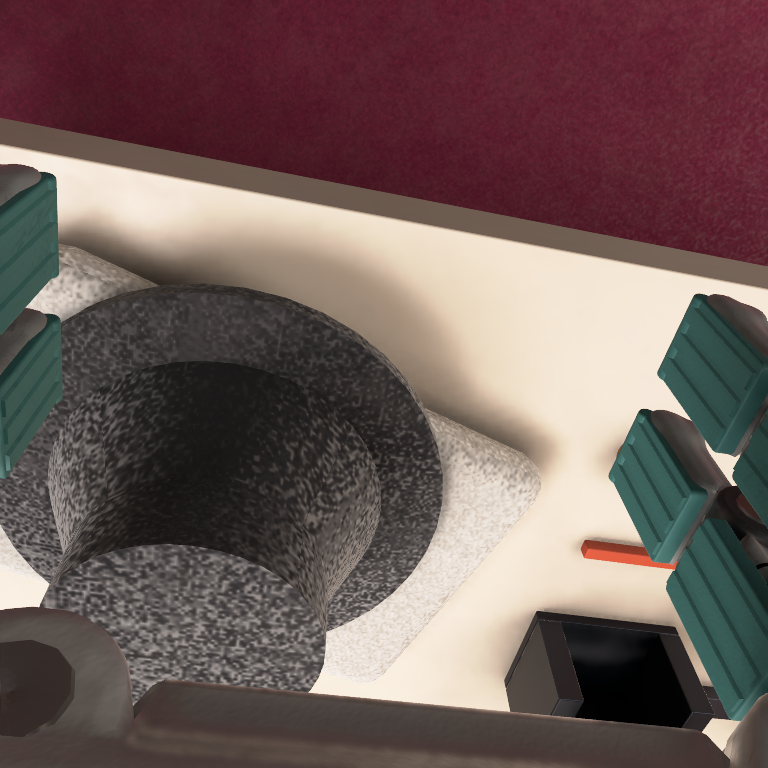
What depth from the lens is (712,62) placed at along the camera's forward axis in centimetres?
120.4

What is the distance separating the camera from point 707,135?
4.158ft

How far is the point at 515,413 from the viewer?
63.8cm

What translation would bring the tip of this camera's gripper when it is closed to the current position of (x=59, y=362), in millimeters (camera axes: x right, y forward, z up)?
(-61, -4, -4)

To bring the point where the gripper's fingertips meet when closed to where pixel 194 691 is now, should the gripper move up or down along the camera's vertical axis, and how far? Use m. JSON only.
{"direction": "down", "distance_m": 0.031}

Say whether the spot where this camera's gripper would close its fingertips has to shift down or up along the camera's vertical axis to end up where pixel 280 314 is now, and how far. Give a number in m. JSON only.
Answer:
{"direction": "up", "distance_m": 0.040}

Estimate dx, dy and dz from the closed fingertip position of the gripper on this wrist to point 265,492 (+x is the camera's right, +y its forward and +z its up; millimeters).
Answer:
(-75, 331, -79)

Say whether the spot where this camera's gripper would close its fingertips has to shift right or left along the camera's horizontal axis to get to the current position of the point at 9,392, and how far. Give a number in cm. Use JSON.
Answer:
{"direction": "left", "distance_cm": 6.0}

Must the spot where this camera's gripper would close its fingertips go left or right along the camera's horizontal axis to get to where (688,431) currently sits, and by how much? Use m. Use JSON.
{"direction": "right", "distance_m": 0.066}

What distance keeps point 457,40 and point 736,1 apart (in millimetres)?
441

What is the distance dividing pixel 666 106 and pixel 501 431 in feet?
2.836

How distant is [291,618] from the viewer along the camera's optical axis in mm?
453

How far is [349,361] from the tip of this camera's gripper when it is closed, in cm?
37.6

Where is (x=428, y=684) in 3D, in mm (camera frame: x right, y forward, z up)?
(51, 838, -343)

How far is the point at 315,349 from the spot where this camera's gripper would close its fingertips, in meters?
0.372

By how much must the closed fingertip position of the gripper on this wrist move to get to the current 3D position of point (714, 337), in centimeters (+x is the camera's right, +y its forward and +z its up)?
(6.3, -1.4, 0.1)

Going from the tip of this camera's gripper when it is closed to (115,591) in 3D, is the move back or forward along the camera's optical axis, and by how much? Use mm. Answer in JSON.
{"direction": "forward", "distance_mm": 287}

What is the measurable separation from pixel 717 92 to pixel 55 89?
1.091 m

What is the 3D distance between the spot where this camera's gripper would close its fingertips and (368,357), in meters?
0.376

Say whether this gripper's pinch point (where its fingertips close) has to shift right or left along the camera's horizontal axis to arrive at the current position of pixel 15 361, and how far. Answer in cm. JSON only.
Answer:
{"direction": "left", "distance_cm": 6.1}
